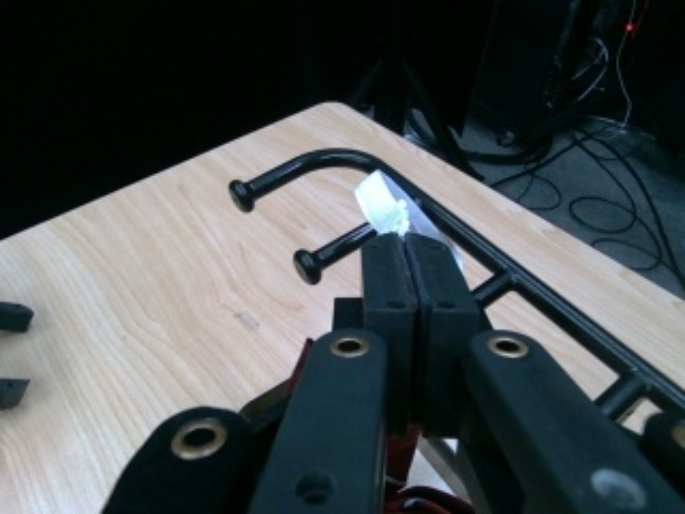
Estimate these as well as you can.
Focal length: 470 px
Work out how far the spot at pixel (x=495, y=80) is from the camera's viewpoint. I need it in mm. Roughly 1472 mm from the viewpoint.
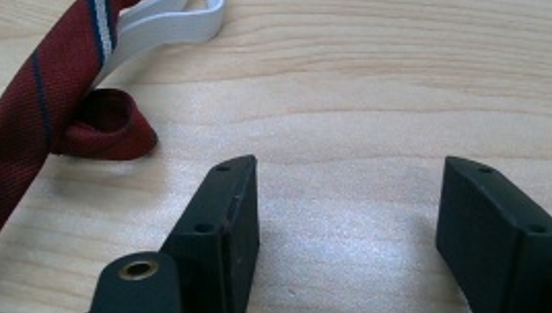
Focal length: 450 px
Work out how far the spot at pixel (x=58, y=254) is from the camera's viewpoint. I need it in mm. Roughly 113 mm from the viewpoint.
